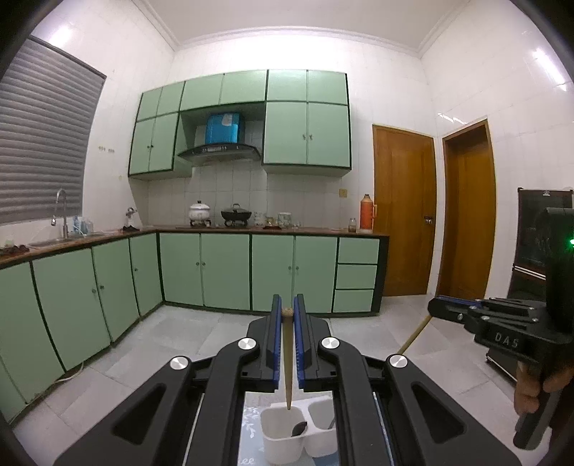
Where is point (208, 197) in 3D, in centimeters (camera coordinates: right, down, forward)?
(-88.3, -52.0, 231.8)

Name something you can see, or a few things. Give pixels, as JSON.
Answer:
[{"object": "white holder", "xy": [283, 435]}, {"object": "chopstick", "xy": [287, 358]}]

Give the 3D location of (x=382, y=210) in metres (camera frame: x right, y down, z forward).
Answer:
(1.065, -0.367, 2.285)

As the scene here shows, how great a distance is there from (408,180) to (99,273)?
3053 millimetres

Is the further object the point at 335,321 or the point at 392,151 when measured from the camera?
the point at 392,151

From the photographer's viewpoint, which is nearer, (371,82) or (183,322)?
(183,322)

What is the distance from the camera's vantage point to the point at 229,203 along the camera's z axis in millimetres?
2320

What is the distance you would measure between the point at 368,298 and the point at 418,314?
64.0cm

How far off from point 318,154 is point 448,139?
1.734 meters

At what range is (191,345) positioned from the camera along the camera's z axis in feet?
4.452

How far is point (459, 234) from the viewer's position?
205.7 centimetres

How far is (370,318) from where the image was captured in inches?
74.15

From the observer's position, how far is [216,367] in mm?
66

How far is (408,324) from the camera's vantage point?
1.699m

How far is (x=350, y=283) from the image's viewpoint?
1.850 m

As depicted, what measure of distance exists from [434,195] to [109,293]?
3.393 m

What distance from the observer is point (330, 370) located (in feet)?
0.232

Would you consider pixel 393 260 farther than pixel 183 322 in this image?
Yes
